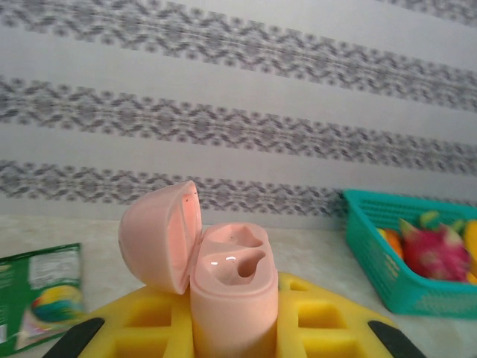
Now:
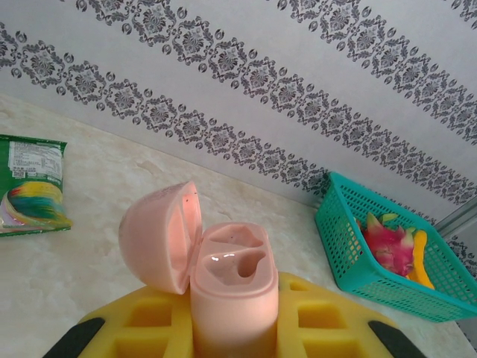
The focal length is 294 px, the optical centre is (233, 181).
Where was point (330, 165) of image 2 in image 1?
[341, 184]
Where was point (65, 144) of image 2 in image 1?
[79, 244]
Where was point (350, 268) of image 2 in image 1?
[393, 286]
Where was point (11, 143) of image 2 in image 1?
[32, 258]
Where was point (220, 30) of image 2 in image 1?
[185, 102]
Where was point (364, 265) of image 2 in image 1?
[405, 279]
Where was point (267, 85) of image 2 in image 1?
[246, 132]
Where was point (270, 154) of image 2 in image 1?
[276, 193]
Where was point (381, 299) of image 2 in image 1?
[447, 312]
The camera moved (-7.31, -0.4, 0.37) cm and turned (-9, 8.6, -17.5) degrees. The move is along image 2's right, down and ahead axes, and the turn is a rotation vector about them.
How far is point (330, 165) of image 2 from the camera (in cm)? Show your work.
In image 1: (341, 184)
Lens distortion: small
With the camera's turn undone = (341, 184) rotated by (9, -8.6, 17.5) degrees = (295, 164)
Disparity in x = 295 - 330 = -35 px
Pixels from centre = 295 - 233 = 62 px
Depth = (focal length * move right - pixels from centre * move ahead) / disparity = (294 * (-7.31) - 62 * 0.37) / (-35) = (-2149.14 - 22.94) / (-35) = -2172.08 / (-35) = 62.1 cm
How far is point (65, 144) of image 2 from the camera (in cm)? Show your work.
In image 1: (79, 244)
Lens distortion: small
With the camera's turn undone = (79, 244) rotated by (9, -8.6, 17.5) degrees = (14, 141)
Disparity in x = 14 - 65 = -51 px
Pixels from centre = 14 - 233 = -219 px
Depth = (focal length * move right - pixels from centre * move ahead) / disparity = (294 * (-7.31) - (-219) * 0.37) / (-51) = (-2149.14 - (-81.03)) / (-51) = -2068.11 / (-51) = 40.6 cm
